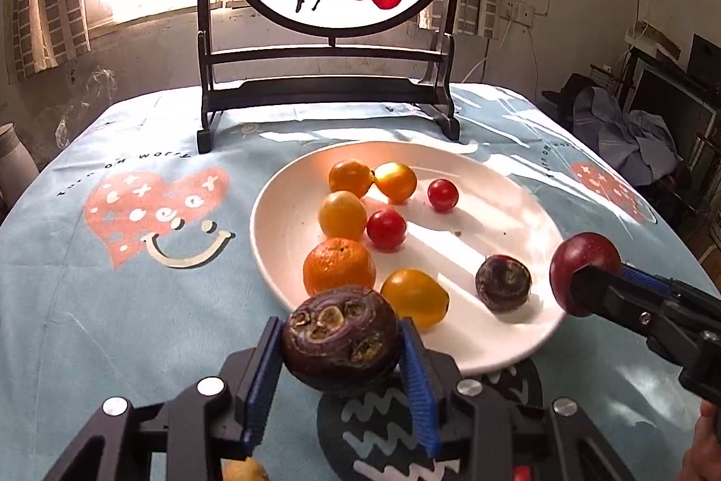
To place the cloth near (70, 302) at the brown chestnut, which direction across the image would it travel, left or right?
(A) right (B) left
(A) right
left or right: which way does the cloth near (70, 302) go to reach the plate near (285, 276)?
(A) left (B) right
(B) right
Depth from the camera, the brown chestnut as reference: is the cloth near (70, 302) closer or farther?
(A) farther (B) closer
(A) farther
In comparison to the plate near (285, 276), how is the brown chestnut placed relative to the camera: farther or closer?
(A) farther (B) closer
(B) closer
Is the brown chestnut too wide to fit in a gripper that opens to 20 millimetres?
(A) Yes (B) No
(A) Yes
